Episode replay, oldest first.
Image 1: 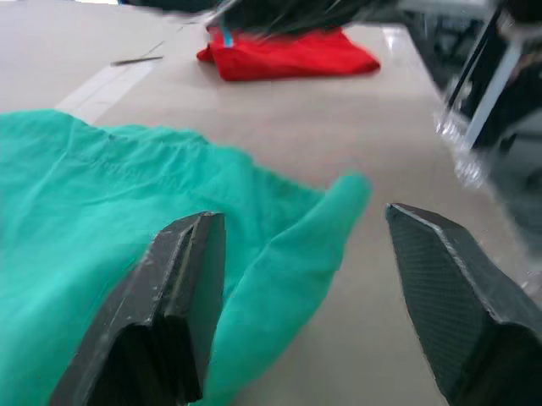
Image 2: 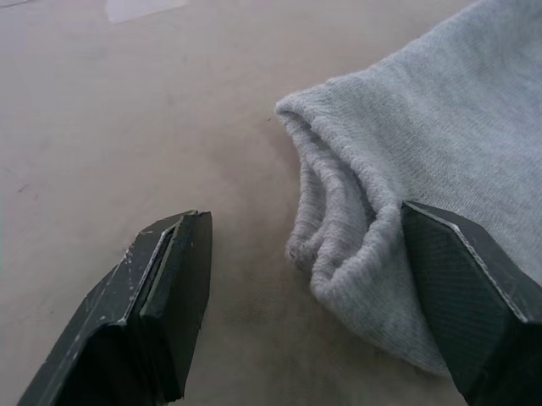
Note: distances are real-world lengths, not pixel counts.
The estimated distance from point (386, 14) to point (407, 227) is 14.5 cm.
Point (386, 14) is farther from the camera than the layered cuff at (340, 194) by 9.0 cm.
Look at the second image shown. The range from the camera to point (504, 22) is 14.3 cm.
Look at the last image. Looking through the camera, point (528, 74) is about 14.3 cm away.
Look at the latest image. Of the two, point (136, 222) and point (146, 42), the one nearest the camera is point (136, 222).
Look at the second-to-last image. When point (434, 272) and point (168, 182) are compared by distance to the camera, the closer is point (434, 272).
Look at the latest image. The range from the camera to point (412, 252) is 8.5 cm.
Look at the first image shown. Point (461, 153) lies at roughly 29.8 cm from the camera.
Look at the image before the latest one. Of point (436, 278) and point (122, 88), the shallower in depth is point (436, 278).
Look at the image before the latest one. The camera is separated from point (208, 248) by 7.4 cm.
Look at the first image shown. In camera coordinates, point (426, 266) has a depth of 7.5 cm.
